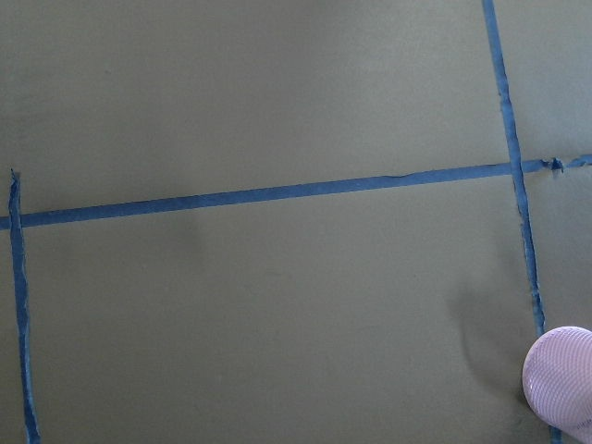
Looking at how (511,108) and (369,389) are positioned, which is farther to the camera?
(511,108)

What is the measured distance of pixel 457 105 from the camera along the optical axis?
14.15 inches

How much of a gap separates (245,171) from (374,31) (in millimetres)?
160

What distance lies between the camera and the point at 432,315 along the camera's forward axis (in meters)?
0.344

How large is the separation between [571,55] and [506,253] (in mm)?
184

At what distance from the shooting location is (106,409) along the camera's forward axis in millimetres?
321

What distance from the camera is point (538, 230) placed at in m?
0.356

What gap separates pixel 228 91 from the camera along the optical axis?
347 mm

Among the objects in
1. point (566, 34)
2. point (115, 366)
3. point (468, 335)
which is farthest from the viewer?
point (566, 34)

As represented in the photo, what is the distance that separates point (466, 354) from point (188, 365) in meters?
0.219

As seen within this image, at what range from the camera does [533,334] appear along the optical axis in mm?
349

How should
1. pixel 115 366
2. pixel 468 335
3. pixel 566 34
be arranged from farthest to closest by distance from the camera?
pixel 566 34, pixel 468 335, pixel 115 366

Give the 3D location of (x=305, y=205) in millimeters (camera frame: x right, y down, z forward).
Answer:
(7, -15, 344)

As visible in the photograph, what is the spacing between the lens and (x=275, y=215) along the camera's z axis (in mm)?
342

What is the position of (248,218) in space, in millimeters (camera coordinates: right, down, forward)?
(-38, -5, 340)

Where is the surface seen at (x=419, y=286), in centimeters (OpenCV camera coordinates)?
(9.9, 5.0, 34.5)

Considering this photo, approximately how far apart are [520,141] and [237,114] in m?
0.237

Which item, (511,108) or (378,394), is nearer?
(378,394)

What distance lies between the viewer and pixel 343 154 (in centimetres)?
34.9

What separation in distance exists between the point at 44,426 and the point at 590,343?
1.332ft

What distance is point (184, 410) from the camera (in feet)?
1.066

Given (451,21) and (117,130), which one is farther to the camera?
(451,21)

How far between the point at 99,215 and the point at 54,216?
34 millimetres
